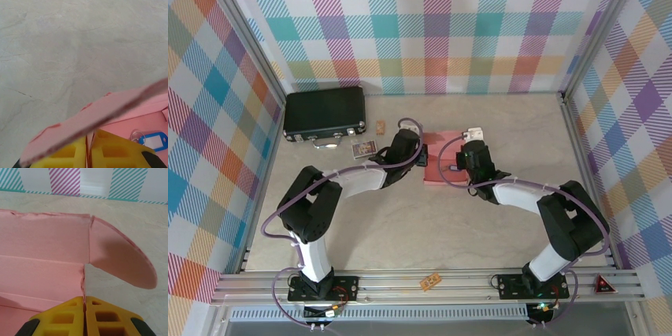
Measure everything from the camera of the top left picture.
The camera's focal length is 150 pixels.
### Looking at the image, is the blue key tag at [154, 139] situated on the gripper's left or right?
Right

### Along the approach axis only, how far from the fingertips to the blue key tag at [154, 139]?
Approximately 8.2 cm

